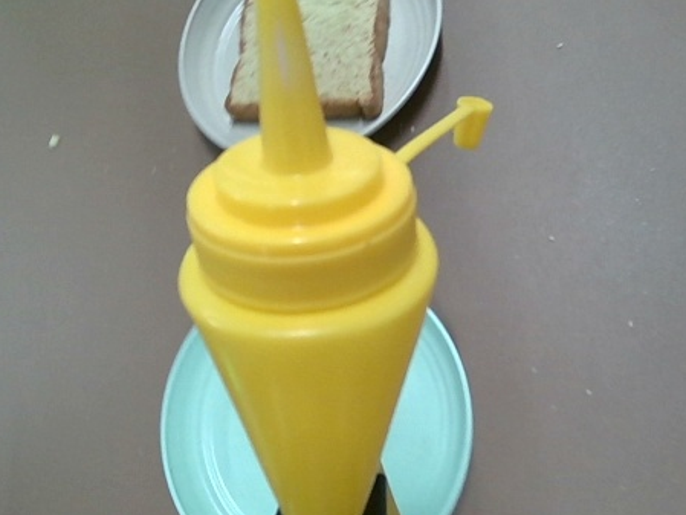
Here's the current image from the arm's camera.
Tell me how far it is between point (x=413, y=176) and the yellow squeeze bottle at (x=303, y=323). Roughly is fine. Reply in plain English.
distance from point (x=413, y=176) to the yellow squeeze bottle at (x=303, y=323) is roughly 326 millimeters
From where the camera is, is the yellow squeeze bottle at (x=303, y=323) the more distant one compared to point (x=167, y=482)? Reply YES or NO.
NO.
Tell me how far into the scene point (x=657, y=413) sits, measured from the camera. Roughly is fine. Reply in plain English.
In this image, the depth of point (x=657, y=413) is roughly 309 millimeters.
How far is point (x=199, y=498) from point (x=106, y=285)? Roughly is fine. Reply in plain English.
Taking depth into account, point (x=199, y=498) and point (x=106, y=285) are 179 millimeters apart.
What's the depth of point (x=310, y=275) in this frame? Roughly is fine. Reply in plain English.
The camera's distance to point (x=310, y=275) comes out to 79 millimeters.
